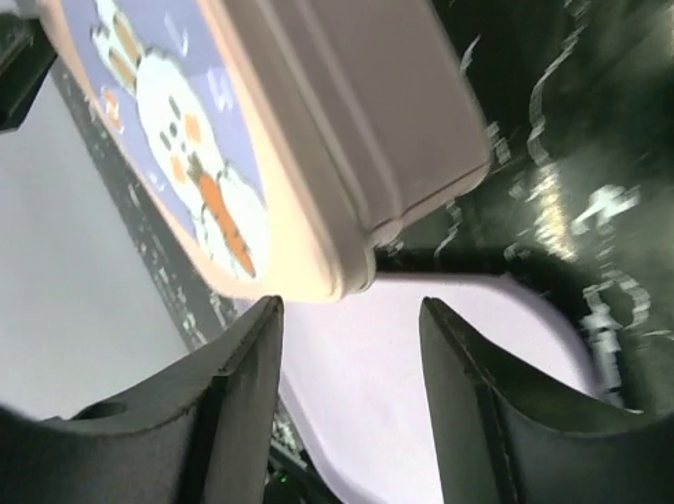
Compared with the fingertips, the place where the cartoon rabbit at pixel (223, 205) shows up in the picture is higher.
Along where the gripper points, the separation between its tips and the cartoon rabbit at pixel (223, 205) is 6.7 cm.
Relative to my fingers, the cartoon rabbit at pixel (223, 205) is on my left.
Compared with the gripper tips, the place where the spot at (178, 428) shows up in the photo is lower.
